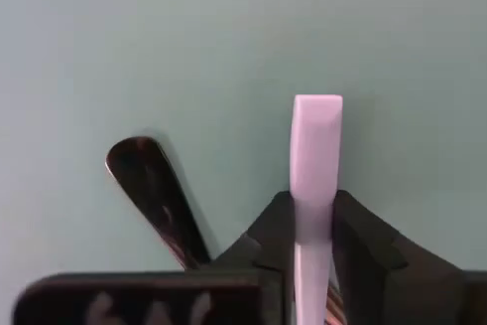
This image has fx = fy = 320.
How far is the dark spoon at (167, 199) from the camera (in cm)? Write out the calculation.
Physical size ≈ 1.6 cm
Edges: (144, 216), (182, 189)
Apparent size = √((182 - 144)² + (216 - 189)²) = 47 px
Distance from the camera = focal length · physical size / apparent size = 320 · 1.6 / 47 = 10.9 cm
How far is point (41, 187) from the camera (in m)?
0.102
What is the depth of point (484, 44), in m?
0.116
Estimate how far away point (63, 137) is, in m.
0.100
